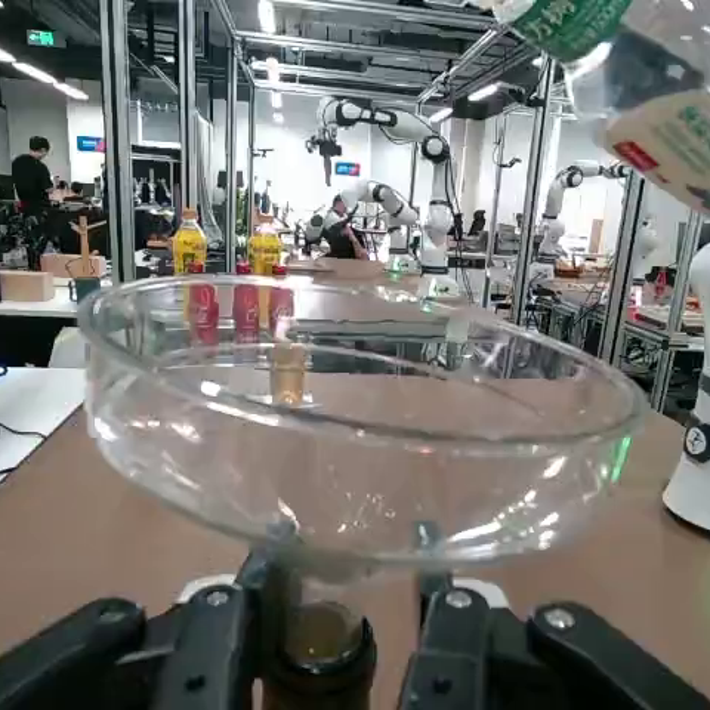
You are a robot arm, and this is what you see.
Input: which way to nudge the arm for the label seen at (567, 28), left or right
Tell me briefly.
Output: It's right for the label seen at (567, 28).
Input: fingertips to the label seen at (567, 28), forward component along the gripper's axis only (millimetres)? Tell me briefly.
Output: 132 millimeters ahead.
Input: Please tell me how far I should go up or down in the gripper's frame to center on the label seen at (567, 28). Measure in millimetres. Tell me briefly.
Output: Nudge it 190 millimeters up.
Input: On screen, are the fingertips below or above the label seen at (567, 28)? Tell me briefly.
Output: In the picture, the fingertips are below the label seen at (567, 28).
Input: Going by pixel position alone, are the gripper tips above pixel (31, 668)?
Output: Yes.
